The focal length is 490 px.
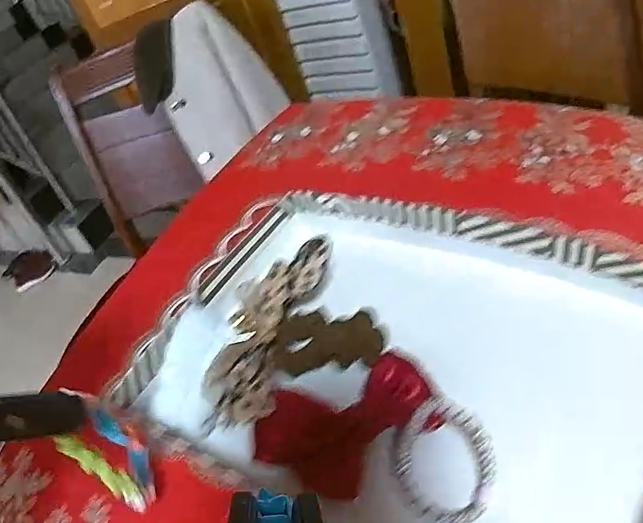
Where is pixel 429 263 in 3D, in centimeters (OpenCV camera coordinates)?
(7.9, -0.1, 35.1)

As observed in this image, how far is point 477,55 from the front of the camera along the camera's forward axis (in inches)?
35.16

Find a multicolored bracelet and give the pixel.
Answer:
(110, 452)

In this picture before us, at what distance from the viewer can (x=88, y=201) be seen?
218.5cm

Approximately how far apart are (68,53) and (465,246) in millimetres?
3439

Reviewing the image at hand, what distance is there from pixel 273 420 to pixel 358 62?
1.01 metres

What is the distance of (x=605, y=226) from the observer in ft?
1.15

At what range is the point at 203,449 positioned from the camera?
272 mm

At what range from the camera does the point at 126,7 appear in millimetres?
1032

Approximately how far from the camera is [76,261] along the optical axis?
2.09 metres

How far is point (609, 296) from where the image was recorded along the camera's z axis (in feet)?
0.94

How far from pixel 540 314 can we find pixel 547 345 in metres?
0.03

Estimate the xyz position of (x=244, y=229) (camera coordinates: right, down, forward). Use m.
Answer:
(-0.071, -0.031, 0.457)

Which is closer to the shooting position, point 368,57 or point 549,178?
point 549,178

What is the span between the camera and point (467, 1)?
835mm

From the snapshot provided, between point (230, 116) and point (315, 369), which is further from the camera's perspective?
point (230, 116)

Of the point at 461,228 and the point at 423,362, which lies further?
the point at 461,228

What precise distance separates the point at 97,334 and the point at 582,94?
0.93 m
